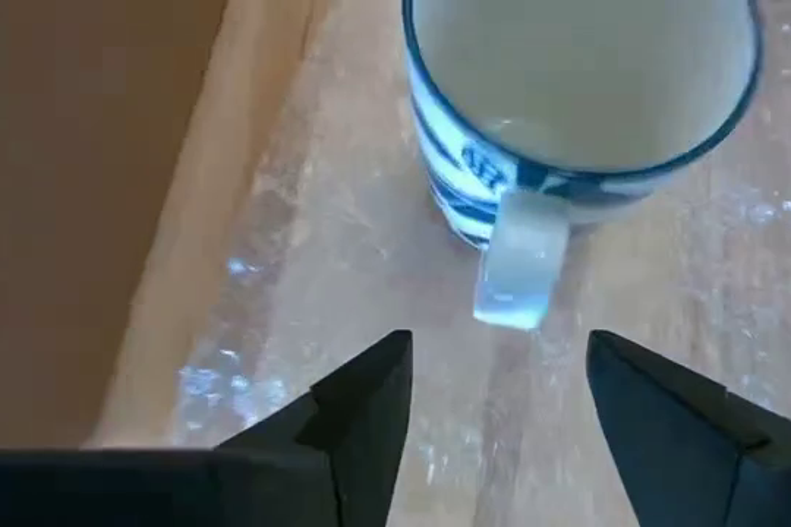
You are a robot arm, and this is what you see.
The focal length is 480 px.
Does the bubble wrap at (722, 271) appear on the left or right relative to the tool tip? right
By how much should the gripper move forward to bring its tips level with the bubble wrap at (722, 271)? 0.102 meters
